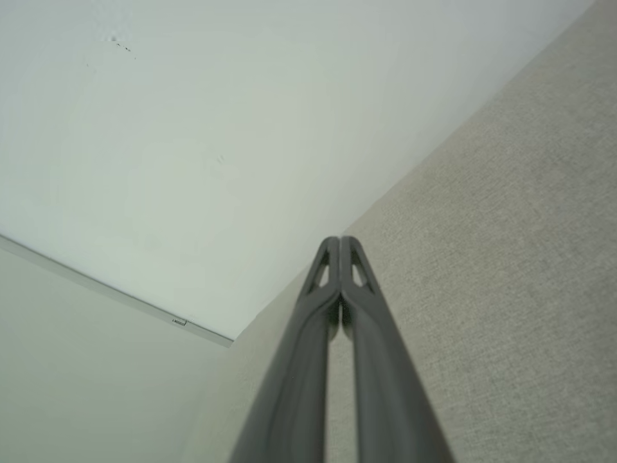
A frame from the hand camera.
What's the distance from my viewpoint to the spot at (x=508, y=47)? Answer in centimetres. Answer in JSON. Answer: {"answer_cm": 48.4}
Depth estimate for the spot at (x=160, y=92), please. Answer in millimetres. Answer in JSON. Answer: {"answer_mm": 644}
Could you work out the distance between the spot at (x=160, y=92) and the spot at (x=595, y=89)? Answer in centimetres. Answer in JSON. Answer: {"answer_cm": 69.4}
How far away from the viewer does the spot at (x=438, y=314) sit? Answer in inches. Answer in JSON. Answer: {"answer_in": 9.5}
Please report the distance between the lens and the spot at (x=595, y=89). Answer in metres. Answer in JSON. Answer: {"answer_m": 0.224}
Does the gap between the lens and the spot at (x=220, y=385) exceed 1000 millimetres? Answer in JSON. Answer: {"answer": false}
